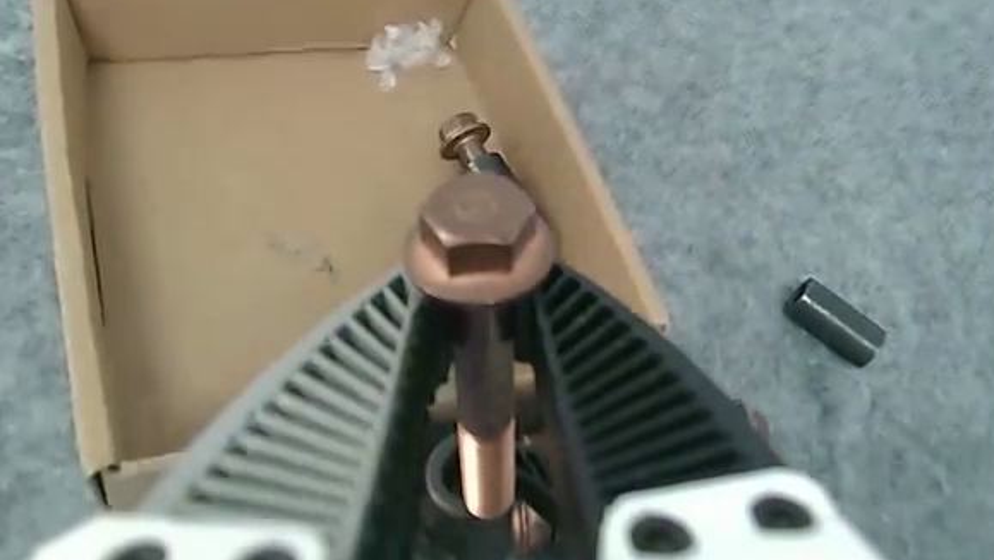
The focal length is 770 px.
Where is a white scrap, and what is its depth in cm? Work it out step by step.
Location: (406, 45)
Edge pixels: (367, 66), (441, 34)
Size in the image = √((441 − 367)² + (66 − 34)²) = 81 px
Real size ≈ 3.2 cm
Depth = focal length × real size ÷ size in the image = 770 × 3.2 ÷ 81 = 30.4 cm
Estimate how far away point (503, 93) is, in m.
0.298
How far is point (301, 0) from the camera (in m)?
0.279
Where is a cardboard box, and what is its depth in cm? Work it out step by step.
Location: (237, 179)
Edge pixels: (56, 244), (551, 79)
Size in the image = √((551 − 56)² + (244 − 79)²) = 522 px
Real size ≈ 15.9 cm
Depth = focal length × real size ÷ size in the image = 770 × 15.9 ÷ 522 = 23.5 cm
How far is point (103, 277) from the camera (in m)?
0.226
